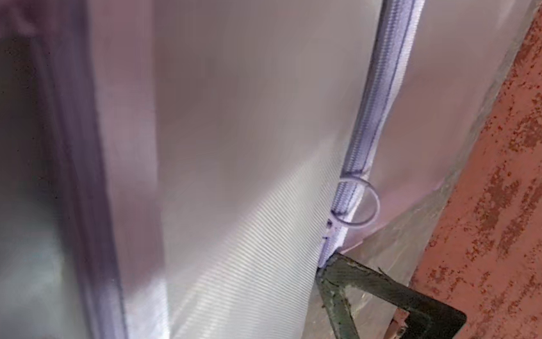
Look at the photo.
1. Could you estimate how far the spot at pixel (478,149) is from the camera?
18.5 inches.
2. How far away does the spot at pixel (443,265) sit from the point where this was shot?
20.1 inches.
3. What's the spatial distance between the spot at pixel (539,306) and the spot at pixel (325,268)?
13.6 inches.
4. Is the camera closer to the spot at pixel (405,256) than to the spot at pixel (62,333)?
No.
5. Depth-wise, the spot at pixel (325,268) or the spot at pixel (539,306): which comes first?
The spot at pixel (325,268).
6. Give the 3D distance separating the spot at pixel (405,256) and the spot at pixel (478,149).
6.0 inches.
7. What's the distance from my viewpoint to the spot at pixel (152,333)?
3.8 inches.
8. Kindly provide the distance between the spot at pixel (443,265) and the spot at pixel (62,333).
18.9 inches.
